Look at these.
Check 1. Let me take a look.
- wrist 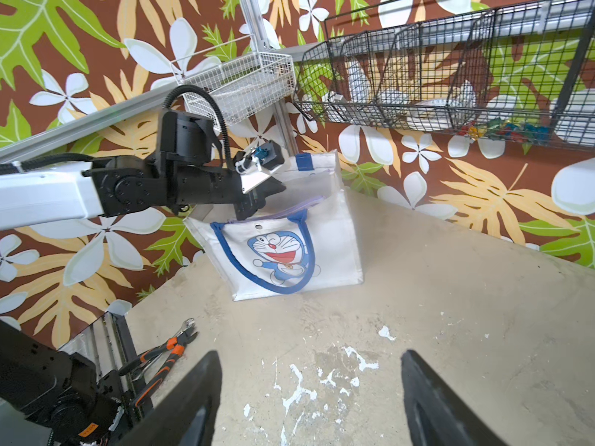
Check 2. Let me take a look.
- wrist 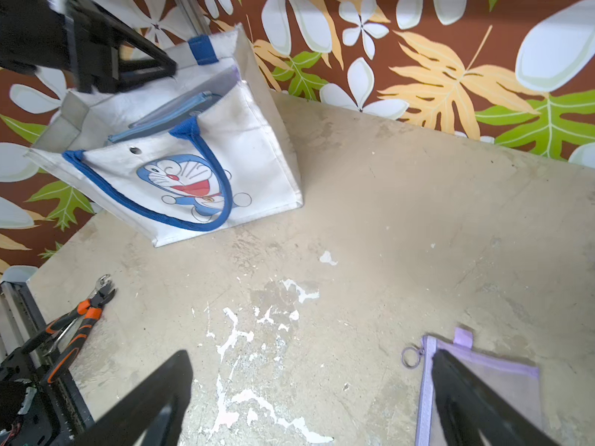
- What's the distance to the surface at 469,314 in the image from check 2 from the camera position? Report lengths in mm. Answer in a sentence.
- The depth at the surface at 469,314 in the image from check 2 is 316 mm.
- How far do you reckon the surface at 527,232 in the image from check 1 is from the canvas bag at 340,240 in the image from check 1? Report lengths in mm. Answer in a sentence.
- Going straight from the surface at 527,232 in the image from check 1 to the canvas bag at 340,240 in the image from check 1 covers 402 mm.
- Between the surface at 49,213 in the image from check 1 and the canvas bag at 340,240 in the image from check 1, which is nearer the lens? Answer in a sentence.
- Between the canvas bag at 340,240 in the image from check 1 and the surface at 49,213 in the image from check 1, the one that comes first in depth is the surface at 49,213 in the image from check 1.
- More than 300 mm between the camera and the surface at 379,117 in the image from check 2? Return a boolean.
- true
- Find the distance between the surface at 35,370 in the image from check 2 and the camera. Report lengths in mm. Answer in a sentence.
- From the look of it, the surface at 35,370 in the image from check 2 is 457 mm from the camera.
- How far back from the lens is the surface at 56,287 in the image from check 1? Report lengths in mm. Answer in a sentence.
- The distance from the camera to the surface at 56,287 in the image from check 1 is 626 mm.
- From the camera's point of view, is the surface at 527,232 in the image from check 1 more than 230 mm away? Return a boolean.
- true
